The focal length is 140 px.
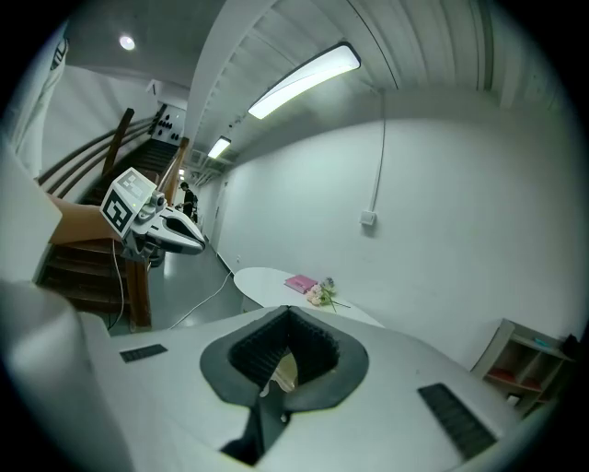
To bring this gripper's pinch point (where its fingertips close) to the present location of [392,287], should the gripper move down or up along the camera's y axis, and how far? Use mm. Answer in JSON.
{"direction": "down", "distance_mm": 242}

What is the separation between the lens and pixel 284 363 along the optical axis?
60.9cm

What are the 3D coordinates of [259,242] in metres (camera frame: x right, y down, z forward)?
(-0.430, 0.086, 1.674)

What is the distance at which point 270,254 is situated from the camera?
4.898 feet

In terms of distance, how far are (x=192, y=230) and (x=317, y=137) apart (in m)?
1.474

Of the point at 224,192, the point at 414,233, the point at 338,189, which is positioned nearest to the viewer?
the point at 414,233

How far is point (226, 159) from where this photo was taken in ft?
9.374

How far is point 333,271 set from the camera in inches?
37.82

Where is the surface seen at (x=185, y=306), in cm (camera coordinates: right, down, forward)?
(-116.8, 75.9, 117.5)

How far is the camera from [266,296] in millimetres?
705

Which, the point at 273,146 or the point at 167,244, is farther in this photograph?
the point at 273,146

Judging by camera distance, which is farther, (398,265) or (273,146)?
(273,146)

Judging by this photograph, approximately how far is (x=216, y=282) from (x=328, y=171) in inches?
80.73

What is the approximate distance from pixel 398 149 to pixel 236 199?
2475 mm

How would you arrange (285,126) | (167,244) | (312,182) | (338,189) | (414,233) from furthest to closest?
(285,126) → (312,182) → (338,189) → (414,233) → (167,244)

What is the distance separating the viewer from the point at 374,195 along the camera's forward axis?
824mm

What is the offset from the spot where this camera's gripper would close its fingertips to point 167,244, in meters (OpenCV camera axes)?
(-0.214, -0.038, 0.085)

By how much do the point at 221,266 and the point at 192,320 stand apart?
143.8 cm

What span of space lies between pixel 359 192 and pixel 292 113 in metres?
1.454

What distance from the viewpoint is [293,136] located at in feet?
4.981

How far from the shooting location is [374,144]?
0.839 meters

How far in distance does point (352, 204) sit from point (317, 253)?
453 millimetres

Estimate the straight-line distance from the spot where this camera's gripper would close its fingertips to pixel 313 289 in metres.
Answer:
0.737

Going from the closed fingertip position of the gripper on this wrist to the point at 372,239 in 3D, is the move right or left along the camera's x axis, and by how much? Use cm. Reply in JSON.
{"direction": "right", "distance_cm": 49.8}

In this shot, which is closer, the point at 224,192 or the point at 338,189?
the point at 338,189

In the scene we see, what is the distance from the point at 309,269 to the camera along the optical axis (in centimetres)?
110.8

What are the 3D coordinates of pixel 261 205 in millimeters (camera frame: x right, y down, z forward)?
(-419, -400, 1755)
